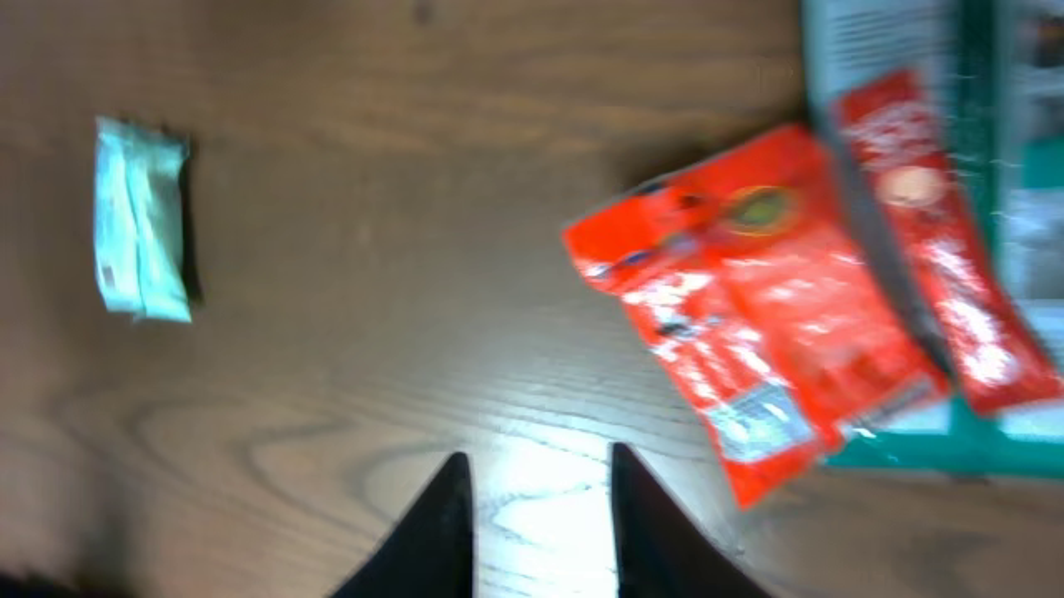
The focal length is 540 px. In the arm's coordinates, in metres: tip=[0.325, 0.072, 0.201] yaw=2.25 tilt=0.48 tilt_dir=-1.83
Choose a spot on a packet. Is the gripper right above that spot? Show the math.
Packet: pixel (1006, 371)
Spot straight below the gripper: (643, 344)
Gap right in the image ≈ 0.155 m
Gap up in the image ≈ -0.002 m
Image right, in the arm's axes = (cos(yaw), sin(yaw)) = (cos(2.25), sin(2.25)) = (-0.628, 0.778)
Image up, in the arm's axes = (-sin(yaw), cos(yaw)) = (-0.778, -0.628)
Move = gap right · image right + gap up · image up = 0.155 · (-0.628, 0.778) + (-0.002) · (-0.778, -0.628) = (-0.096, 0.122) m
Goal = tip + move = (0.325, 0.072) + (-0.096, 0.122) = (0.229, 0.194) m
Distance to move = √((-0.096)² + 0.122²) = 0.155 m
Lined up (within 0.02 m)? 0.155 ≥ 0.02, so no
